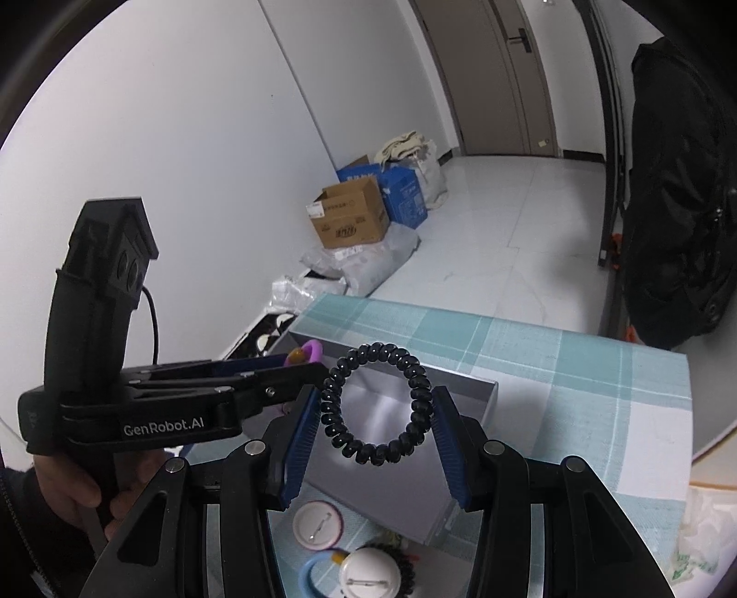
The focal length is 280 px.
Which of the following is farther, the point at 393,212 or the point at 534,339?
the point at 393,212

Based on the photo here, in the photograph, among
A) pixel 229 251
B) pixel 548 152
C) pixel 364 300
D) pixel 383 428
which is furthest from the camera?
pixel 548 152

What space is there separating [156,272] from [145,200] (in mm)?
237

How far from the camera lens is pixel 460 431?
0.086 m

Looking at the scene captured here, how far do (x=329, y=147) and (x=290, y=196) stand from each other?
1.108 ft

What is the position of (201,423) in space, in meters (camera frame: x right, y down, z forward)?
(-0.061, 0.037, 0.081)

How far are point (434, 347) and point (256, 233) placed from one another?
94.0 centimetres

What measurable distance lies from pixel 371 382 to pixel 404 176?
118.8cm

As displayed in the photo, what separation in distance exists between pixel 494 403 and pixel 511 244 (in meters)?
1.059

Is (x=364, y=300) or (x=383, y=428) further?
(x=364, y=300)

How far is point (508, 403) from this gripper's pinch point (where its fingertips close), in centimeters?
12.5

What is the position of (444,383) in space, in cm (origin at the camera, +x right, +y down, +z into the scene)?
(4.5, 4.2, 17.6)

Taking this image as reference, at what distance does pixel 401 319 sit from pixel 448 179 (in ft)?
5.815

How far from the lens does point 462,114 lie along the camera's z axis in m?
1.807

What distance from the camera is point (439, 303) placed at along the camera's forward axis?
920mm

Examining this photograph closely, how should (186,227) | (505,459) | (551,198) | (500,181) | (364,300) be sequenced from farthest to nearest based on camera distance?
(500,181) > (551,198) > (186,227) > (364,300) > (505,459)

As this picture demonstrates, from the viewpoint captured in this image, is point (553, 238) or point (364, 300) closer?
point (364, 300)

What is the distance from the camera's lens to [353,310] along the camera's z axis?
0.338m

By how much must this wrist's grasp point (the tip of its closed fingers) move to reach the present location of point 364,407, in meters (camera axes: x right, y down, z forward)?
(-0.010, 0.032, 0.082)

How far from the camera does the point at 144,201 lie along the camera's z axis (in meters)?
0.601

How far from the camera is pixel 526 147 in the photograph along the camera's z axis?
67.52 inches

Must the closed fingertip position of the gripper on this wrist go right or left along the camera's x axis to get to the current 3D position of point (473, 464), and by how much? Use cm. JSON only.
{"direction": "right", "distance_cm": 2.7}

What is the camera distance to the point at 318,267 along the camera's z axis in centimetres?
113.7

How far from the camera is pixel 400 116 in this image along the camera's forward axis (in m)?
1.489

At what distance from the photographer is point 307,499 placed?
186 millimetres

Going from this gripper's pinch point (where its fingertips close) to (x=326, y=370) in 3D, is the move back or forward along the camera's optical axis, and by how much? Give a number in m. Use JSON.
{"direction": "forward", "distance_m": 0.023}

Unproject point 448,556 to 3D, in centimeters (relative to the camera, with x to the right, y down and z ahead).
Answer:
(4.6, 15.0, 12.7)
